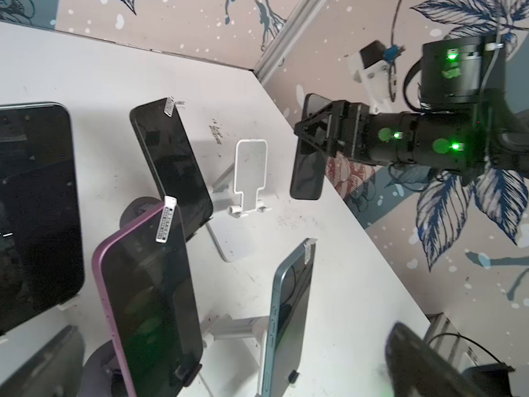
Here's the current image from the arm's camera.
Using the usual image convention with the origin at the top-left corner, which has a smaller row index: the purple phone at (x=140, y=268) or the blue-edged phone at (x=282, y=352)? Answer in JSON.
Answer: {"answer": "the purple phone"}
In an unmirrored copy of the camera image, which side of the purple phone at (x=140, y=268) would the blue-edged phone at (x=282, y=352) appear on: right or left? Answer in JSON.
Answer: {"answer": "right"}
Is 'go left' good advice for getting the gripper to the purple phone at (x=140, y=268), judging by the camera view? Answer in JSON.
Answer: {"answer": "yes"}
